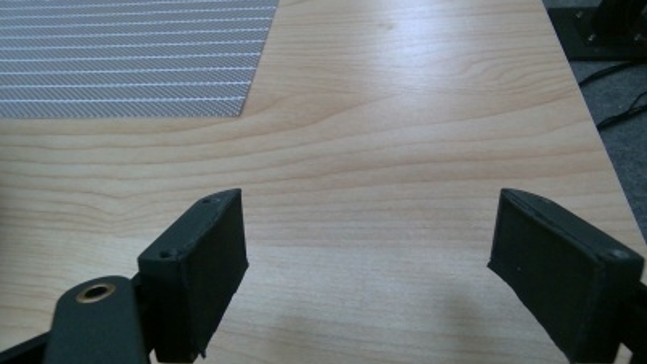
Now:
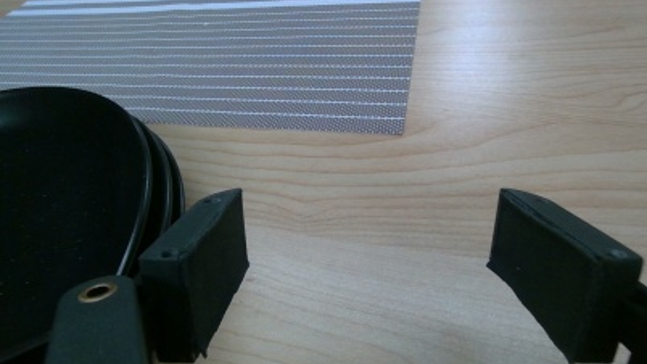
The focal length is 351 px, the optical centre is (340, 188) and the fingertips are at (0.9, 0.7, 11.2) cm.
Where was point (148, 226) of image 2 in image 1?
out of view
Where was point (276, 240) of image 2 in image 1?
[78, 246]
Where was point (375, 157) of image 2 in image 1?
[207, 142]
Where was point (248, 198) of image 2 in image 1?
[57, 200]
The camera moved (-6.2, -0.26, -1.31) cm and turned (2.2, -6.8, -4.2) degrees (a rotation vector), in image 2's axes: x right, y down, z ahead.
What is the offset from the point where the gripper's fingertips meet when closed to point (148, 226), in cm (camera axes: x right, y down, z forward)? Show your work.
Match in image 1: out of view, so can't triangulate
Estimated depth ≈ 13.4 cm
Right of the camera = (x - centre x) * depth / focal length = (148 - 340) * 13.4 / 351 = -7.3 cm
Down from the camera = (y - centre y) * depth / focal length = (226 - 188) * 13.4 / 351 = 1.5 cm
Offset = (right, down, depth) - fingertips = (-7.3, 1.5, 13.4) - (0.9, 0.7, 11.2) = (-8.2, 0.8, 2.2) cm
Is that point where the fingertips would close? no
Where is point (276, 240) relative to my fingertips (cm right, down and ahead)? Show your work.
Match in image 1: (78, 246)
Lens distortion: small
With the camera's turn undone = (78, 246) rotated by (-2.2, 6.8, 4.2) degrees = (133, 238)
Shift in x = 133 - 276 = -143 px
Pixels from centre = 133 - 340 = -207 px
Depth = (focal length * move right - pixels from centre * move ahead) / shift = (351 * (-6.2) - (-207) * (-1.31)) / (-143) = (-2176.2 - 271.17) / (-143) = -2447.37 / (-143) = 17.1 cm
Right of the camera = (x - centre x) * depth / focal length = (276 - 340) * 17.1 / 351 = -3.1 cm
Down from the camera = (y - centre y) * depth / focal length = (240 - 188) * 17.1 / 351 = 2.5 cm
Offset = (right, down, depth) - fingertips = (-3.1, 2.5, 17.1) - (0.9, 0.7, 11.2) = (-4.0, 1.8, 5.9) cm
Is that point where the fingertips would close? no
